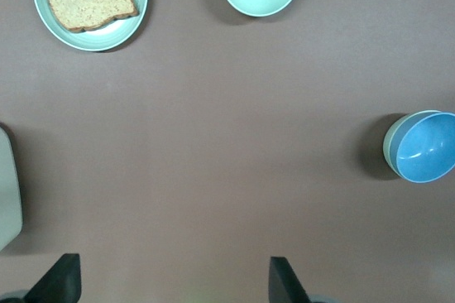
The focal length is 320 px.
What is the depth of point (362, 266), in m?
0.691
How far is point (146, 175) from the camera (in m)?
0.648
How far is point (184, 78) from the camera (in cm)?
60.4
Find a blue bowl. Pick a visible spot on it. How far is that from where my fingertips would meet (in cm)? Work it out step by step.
Where the fingertips would meet: pixel (175, 273), depth ≈ 16.4 cm
Blue bowl: pixel (427, 146), depth ≈ 60.5 cm
Forward = object depth - fingertip depth = 60.5 - 16.4 = 44.1 cm
Right of the fingertips ≈ 45.2 cm
Down from the fingertips ≈ -7.5 cm
Distance = √(forward² + right² + down²) = √(44.1² + 45.2² + (-7.5)²) = 63.6 cm
